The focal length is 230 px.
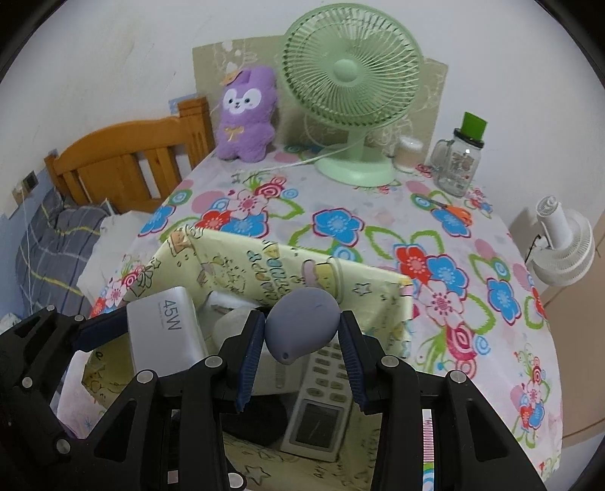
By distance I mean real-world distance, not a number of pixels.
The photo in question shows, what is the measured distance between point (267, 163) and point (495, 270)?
0.481m

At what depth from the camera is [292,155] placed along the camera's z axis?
48.5cm

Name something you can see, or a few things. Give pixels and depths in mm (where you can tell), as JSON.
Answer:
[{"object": "bright floral-print cloth", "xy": [378, 241], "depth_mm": 312}, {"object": "plain white wall", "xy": [132, 49]}]

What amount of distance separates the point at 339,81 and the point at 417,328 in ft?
1.068

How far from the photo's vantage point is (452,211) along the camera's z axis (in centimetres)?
37.4

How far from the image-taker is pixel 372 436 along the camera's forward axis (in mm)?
99

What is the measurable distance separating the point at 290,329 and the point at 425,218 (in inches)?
13.42

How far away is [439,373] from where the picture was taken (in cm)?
19.0

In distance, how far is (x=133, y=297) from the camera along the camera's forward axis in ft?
0.452

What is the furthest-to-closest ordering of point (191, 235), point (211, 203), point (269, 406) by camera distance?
point (211, 203), point (191, 235), point (269, 406)

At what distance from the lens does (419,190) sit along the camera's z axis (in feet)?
1.355

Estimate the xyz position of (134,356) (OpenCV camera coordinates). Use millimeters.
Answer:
(-92, 54, 96)

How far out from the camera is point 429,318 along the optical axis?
23.3 centimetres

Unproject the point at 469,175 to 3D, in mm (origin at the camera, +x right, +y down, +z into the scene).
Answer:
(350, -173, 366)

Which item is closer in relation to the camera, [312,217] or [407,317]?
[407,317]

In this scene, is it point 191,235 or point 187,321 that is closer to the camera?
point 187,321

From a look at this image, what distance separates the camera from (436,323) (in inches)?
9.01

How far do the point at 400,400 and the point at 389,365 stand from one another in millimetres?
17
